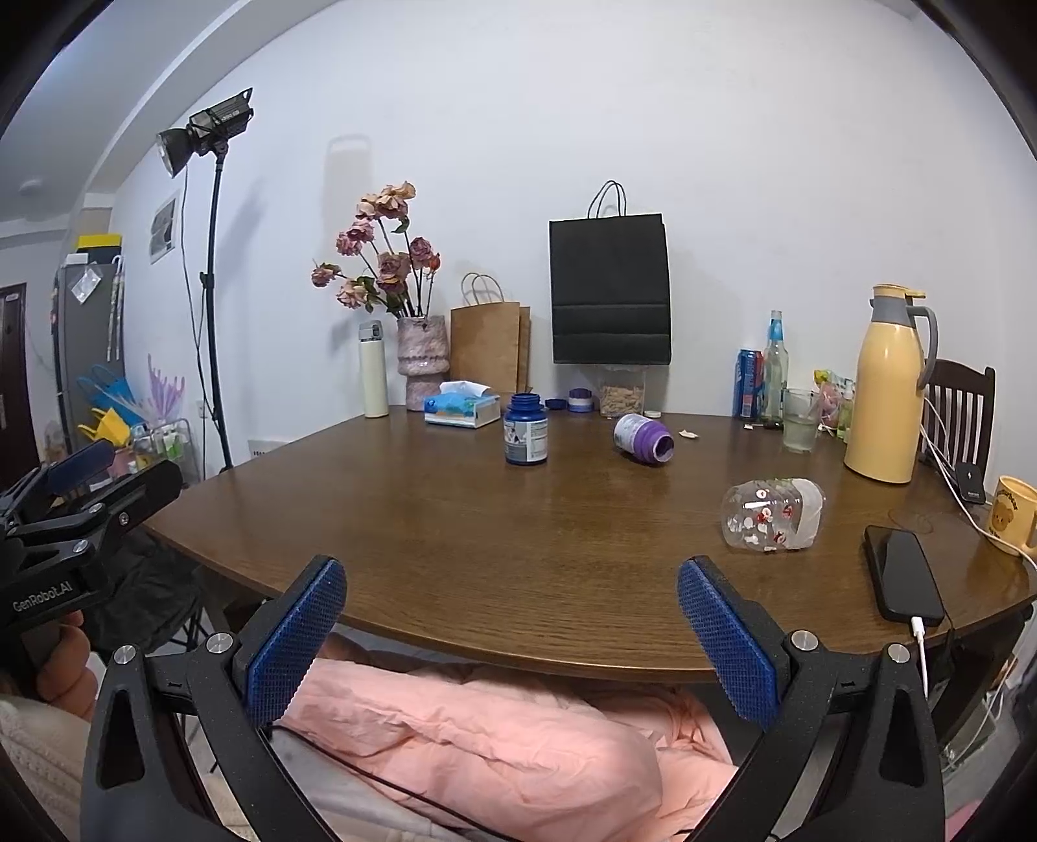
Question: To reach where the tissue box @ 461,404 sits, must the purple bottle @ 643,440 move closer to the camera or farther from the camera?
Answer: farther

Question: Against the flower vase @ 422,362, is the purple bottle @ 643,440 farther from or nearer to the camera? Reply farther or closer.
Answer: closer

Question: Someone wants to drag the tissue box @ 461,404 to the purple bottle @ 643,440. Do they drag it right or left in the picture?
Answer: right

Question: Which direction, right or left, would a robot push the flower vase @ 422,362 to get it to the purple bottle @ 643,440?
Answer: right

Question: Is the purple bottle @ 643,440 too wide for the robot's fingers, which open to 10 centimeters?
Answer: no

